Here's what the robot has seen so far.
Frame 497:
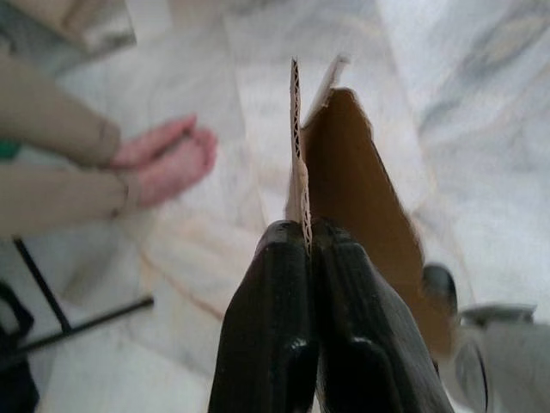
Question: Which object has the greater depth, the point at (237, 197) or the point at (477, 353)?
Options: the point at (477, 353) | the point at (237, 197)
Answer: the point at (237, 197)

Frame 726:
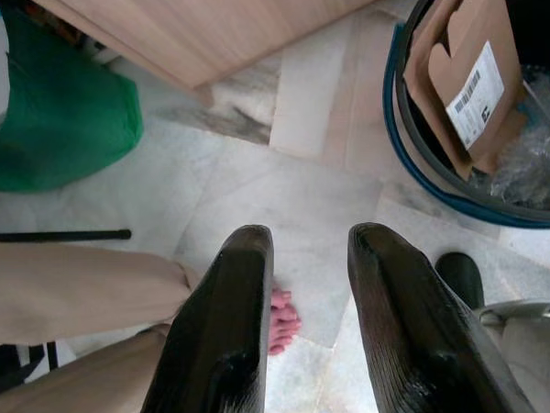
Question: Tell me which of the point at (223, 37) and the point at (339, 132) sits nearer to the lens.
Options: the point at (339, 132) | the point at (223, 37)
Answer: the point at (223, 37)

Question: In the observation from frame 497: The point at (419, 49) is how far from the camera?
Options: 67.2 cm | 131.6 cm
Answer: 67.2 cm

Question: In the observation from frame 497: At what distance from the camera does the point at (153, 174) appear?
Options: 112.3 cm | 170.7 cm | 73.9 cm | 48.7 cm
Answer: 73.9 cm

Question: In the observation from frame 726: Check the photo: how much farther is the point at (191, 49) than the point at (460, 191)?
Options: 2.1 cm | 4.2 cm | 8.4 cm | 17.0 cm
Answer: 17.0 cm

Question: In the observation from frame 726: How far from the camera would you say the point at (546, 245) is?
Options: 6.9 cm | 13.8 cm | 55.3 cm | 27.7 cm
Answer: 55.3 cm

